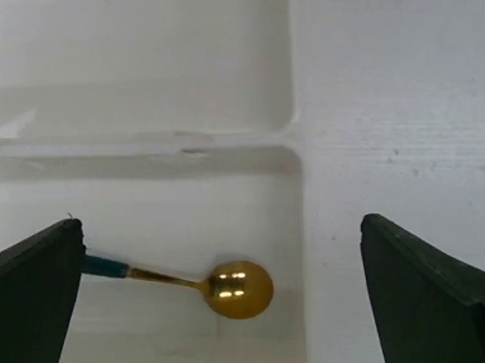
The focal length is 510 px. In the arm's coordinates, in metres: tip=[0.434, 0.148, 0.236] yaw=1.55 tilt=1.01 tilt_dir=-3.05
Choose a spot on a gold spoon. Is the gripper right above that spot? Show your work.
Gold spoon: pixel (238, 289)
Going straight down, the gripper lands at: (284, 225)
Error right in the image ≈ -0.031 m
Error up in the image ≈ -0.043 m
Image right, in the arm's axes = (cos(yaw), sin(yaw)) = (cos(1.55), sin(1.55)) = (0.021, 1.000)
Image up, in the arm's axes = (-sin(yaw), cos(yaw)) = (-1.000, 0.021)
Move = error right * image right + error up * image up = -0.031 * (0.021, 1.000) + (-0.043) * (-1.000, 0.021) = (0.042, -0.032) m
New position = tip + move = (0.434, 0.148) + (0.042, -0.032) = (0.476, 0.116) m
Length of the move = sqrt(0.042^2 + (-0.032)^2) = 0.053 m
Lined up (within 0.02 m)? 0.053 >= 0.02, so no
